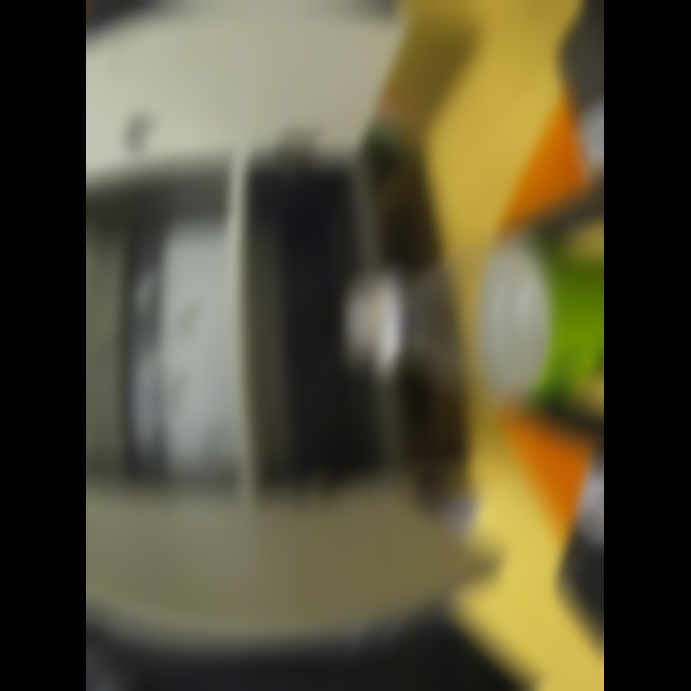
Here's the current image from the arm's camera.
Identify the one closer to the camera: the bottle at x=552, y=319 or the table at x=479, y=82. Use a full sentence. Between the bottle at x=552, y=319 and the table at x=479, y=82, the lens is nearest to the bottle.
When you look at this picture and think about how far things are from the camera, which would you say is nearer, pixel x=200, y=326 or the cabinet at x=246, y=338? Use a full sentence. Out of pixel x=200, y=326 and the cabinet at x=246, y=338, closest to the camera is the cabinet at x=246, y=338.
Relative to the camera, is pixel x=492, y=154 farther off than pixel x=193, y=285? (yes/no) no
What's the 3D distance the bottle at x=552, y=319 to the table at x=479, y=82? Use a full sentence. The segment joining the bottle at x=552, y=319 and the table at x=479, y=82 has a length of 42.0 cm.
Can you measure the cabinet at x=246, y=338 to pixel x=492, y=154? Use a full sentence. Taking depth into account, the cabinet at x=246, y=338 and pixel x=492, y=154 are 41.1 cm apart.
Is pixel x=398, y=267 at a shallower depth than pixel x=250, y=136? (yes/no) no
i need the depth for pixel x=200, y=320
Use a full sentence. From the viewpoint of this photo, pixel x=200, y=320 is 65.0 cm away.
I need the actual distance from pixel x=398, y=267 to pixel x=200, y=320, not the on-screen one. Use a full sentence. Pixel x=398, y=267 and pixel x=200, y=320 are 44.4 cm apart.
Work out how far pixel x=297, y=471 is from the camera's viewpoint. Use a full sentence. The distance between the lens and pixel x=297, y=471 is 54.2 cm.
